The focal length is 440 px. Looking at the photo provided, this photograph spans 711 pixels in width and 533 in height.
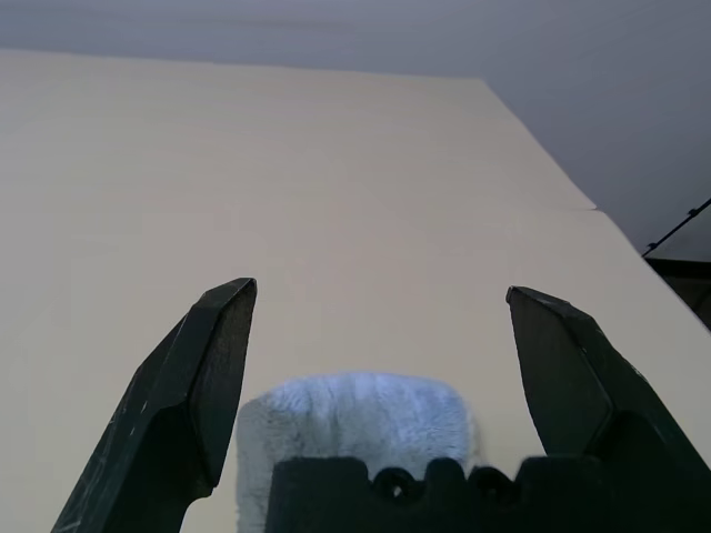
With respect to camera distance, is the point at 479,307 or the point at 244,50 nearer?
the point at 479,307

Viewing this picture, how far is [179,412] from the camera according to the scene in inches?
3.00

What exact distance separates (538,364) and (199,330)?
8.1cm

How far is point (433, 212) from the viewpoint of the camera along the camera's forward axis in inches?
17.99

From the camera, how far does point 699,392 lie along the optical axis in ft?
0.988

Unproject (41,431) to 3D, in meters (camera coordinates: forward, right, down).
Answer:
(0.236, -0.166, 0.089)

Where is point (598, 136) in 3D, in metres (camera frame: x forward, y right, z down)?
(1.140, 0.657, -0.343)

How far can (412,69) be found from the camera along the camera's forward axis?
2.884ft

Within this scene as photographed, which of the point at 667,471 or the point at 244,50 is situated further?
the point at 244,50

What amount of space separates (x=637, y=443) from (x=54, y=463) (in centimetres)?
25.9

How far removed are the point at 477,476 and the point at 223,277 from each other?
31.1cm

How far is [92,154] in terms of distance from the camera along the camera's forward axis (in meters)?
0.504

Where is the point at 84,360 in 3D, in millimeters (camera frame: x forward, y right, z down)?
(275, -166, 59)

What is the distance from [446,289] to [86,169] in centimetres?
40.4

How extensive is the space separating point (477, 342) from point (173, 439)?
272 mm

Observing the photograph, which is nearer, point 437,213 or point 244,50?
point 437,213

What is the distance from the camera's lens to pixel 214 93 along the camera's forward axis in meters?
0.697

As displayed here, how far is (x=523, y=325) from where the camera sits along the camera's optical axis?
0.118m

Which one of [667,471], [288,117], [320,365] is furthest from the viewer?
[288,117]

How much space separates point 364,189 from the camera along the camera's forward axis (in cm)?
48.5

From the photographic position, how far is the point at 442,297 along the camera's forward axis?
353mm

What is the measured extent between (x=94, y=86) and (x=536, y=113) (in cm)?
92.7

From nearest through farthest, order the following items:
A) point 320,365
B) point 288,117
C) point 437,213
point 320,365
point 437,213
point 288,117
